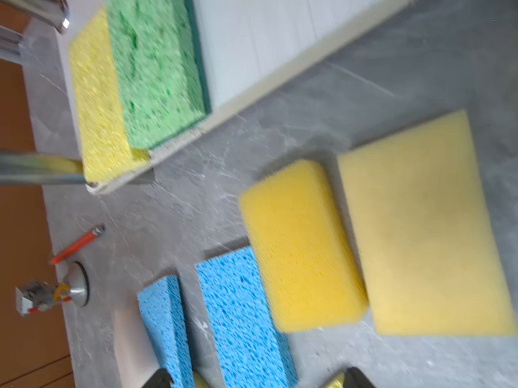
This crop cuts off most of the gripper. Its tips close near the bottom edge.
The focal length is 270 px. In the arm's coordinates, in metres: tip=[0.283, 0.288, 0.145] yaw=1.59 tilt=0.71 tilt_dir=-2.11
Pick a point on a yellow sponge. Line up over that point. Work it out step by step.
Yellow sponge: pixel (301, 245)
Going straight down, the gripper lands at: (347, 292)
Offset right in the image ~ -0.034 m
Offset up in the image ~ 0.027 m
Image right, in the arm's axes = (cos(yaw), sin(yaw)) = (cos(1.59), sin(1.59)) = (-0.019, 1.000)
Image up, in the arm's axes = (-sin(yaw), cos(yaw)) = (-1.000, -0.019)
Move = offset right * image right + offset up * image up = -0.034 * (-0.019, 1.000) + 0.027 * (-1.000, -0.019) = (-0.026, -0.035) m
New position = tip + move = (0.283, 0.288) + (-0.026, -0.035) = (0.257, 0.253) m
Length of the move = sqrt((-0.026)**2 + (-0.035)**2) = 0.044 m
Lined up to begin with (within 0.02 m)? 0.044 >= 0.02, so no
